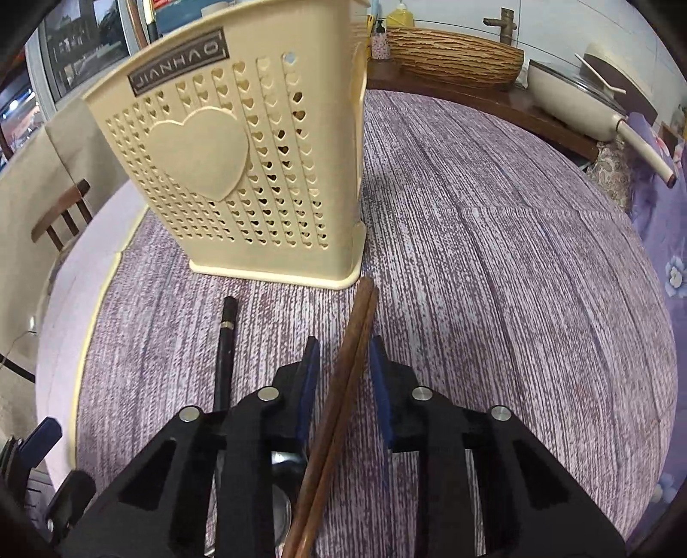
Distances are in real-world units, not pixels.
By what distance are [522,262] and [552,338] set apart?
63mm

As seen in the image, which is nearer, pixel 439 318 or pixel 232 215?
pixel 232 215

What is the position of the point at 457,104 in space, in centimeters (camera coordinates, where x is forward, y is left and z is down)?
(36.9, -20.4, -31.1)

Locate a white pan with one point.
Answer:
[580, 103]

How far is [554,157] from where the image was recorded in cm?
26.8

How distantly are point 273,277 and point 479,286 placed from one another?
0.447 feet

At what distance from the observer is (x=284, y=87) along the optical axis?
67 mm

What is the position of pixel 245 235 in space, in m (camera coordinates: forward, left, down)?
(0.138, 0.055, -0.023)

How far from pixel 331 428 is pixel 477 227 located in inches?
6.94

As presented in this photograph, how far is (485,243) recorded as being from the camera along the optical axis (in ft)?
0.588

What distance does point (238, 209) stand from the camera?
12.1cm

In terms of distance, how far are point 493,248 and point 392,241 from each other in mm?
78

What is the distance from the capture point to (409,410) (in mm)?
67

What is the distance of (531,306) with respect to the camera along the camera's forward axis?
0.147 metres

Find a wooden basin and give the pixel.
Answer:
[455,56]

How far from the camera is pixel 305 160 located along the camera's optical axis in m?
0.094

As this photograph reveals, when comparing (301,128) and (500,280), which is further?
(500,280)

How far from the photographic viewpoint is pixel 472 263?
6.66 inches

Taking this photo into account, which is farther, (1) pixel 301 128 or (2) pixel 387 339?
(2) pixel 387 339
